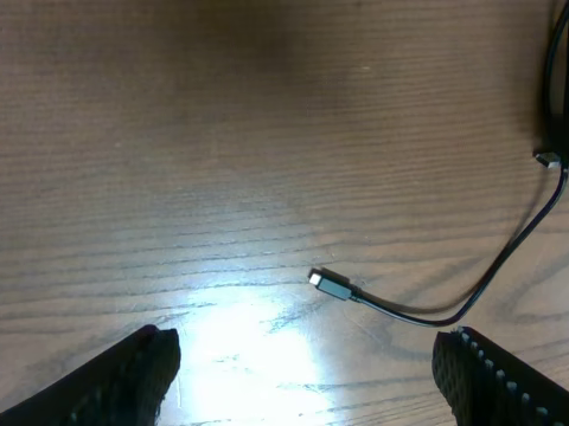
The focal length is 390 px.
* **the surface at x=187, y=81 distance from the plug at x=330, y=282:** 13.9 cm.
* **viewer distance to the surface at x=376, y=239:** 23.9 cm.
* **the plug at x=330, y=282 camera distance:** 23.3 cm.
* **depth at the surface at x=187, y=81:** 20.8 cm.
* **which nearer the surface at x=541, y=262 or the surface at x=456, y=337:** The surface at x=456, y=337.
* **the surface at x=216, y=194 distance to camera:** 21.8 cm.
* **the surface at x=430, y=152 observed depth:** 23.7 cm.
